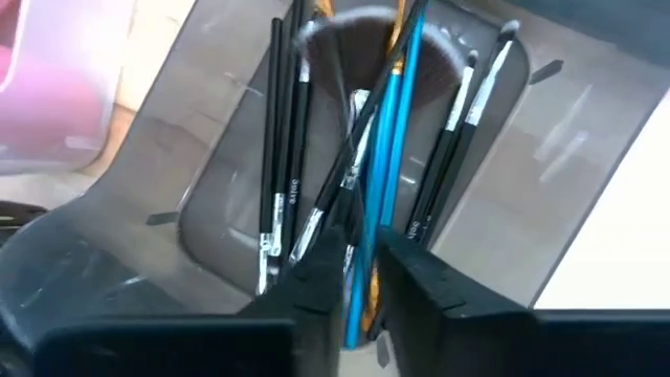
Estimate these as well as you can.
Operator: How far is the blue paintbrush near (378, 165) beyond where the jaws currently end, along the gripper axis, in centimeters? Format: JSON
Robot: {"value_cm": 4.9}
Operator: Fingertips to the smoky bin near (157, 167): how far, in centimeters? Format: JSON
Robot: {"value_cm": 13.0}
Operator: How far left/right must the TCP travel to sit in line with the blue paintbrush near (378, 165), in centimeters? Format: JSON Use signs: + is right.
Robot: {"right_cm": 0.9}
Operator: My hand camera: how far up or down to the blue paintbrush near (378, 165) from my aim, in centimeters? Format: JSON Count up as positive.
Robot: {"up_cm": 1.2}
